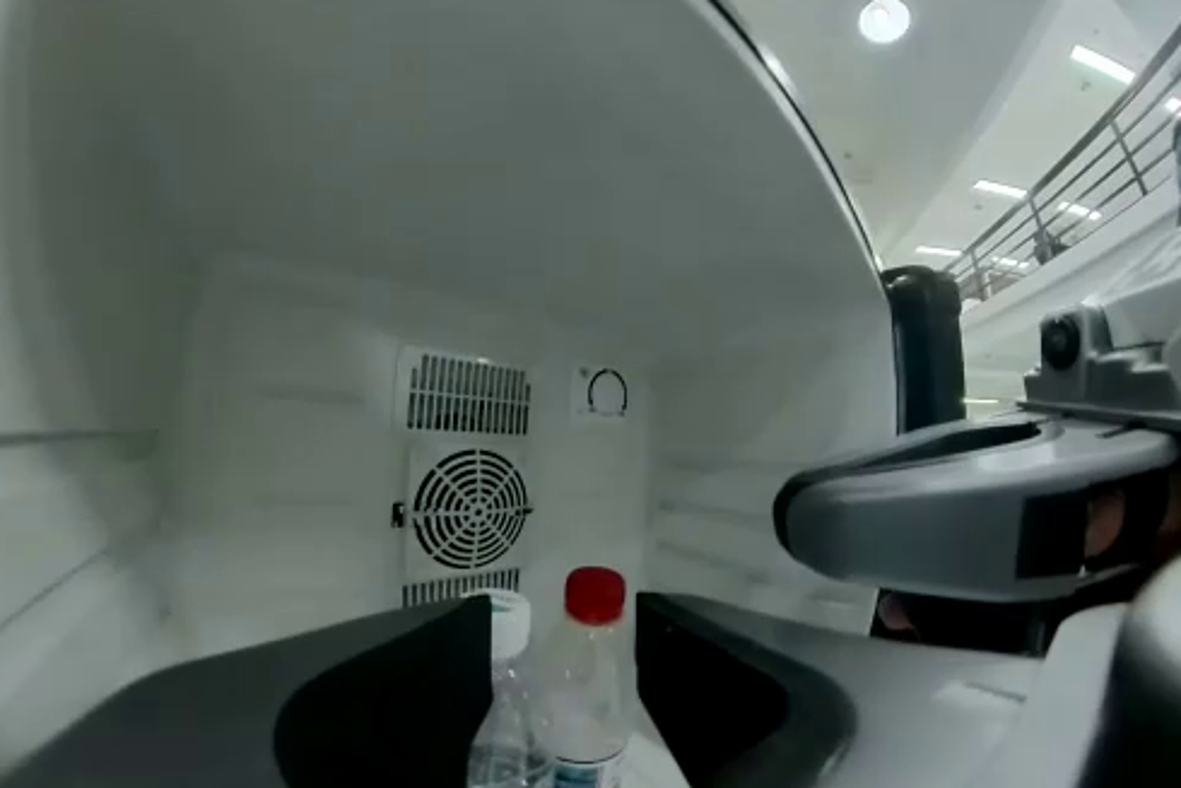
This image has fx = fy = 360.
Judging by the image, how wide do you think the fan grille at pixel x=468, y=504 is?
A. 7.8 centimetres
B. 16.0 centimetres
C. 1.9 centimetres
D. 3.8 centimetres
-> A
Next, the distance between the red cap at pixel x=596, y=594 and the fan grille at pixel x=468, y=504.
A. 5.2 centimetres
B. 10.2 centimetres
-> B
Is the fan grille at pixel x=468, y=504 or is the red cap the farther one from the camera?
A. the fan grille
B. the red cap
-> A
